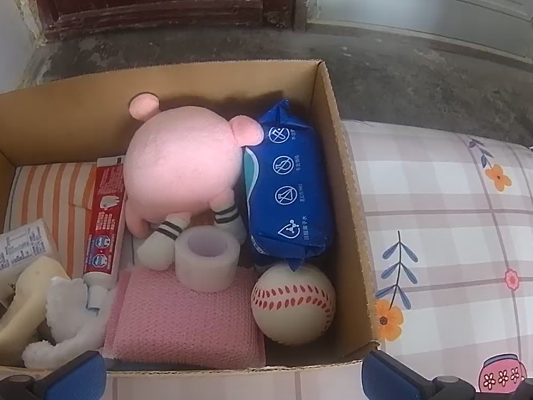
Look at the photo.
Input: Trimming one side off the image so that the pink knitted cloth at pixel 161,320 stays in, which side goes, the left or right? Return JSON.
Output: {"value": "right"}
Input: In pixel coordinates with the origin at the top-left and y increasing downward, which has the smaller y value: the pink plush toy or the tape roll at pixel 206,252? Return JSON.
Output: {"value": "the pink plush toy"}
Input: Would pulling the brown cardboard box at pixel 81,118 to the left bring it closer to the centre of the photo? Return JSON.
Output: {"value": "no"}
